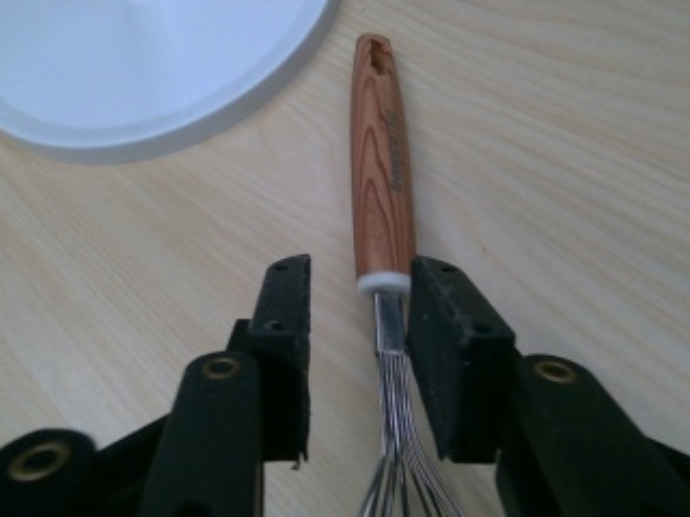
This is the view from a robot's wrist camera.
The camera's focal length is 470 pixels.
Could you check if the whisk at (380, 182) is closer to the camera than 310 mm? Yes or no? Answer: yes
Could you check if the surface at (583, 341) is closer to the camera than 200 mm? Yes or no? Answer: yes
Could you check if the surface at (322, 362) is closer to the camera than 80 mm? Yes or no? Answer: no
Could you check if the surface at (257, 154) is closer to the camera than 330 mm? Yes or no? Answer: yes
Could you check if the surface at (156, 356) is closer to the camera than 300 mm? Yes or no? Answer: yes
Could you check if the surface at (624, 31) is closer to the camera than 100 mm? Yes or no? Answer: no
